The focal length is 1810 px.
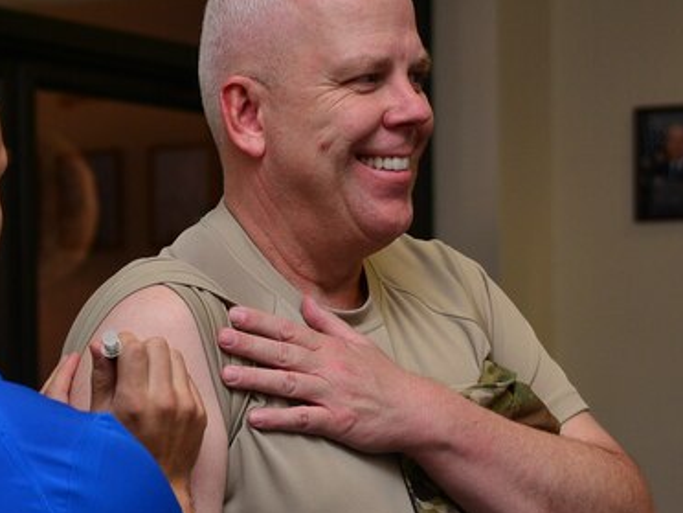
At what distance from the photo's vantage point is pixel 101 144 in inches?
160

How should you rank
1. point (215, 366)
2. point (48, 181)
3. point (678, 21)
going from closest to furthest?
1. point (215, 366)
2. point (48, 181)
3. point (678, 21)

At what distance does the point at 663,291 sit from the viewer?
5158 mm

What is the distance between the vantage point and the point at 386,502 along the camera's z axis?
1527mm

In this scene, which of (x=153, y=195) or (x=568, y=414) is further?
(x=153, y=195)

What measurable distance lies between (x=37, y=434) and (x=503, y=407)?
65 cm

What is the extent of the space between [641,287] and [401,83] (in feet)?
12.1

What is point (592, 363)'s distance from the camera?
17.3ft

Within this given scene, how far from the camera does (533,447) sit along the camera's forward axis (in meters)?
1.58

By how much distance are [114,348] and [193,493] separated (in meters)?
0.16

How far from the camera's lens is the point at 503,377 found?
5.55ft

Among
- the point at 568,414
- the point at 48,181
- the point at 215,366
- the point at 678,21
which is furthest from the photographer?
the point at 678,21

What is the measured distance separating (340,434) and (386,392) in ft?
0.17

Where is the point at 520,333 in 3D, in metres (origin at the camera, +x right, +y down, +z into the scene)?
(0.18, 0.08, 1.79)

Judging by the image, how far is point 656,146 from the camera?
516cm

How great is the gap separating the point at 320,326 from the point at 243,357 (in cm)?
9

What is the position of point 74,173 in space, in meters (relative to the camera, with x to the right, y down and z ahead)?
(-0.59, -0.18, 3.98)

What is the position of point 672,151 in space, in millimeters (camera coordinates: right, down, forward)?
(934, -296, 5135)

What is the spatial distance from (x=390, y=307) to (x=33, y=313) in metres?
2.23

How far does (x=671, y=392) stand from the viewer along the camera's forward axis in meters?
5.13

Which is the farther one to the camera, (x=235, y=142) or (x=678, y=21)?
(x=678, y=21)

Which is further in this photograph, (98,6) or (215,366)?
(98,6)

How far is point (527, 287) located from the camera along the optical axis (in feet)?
17.1
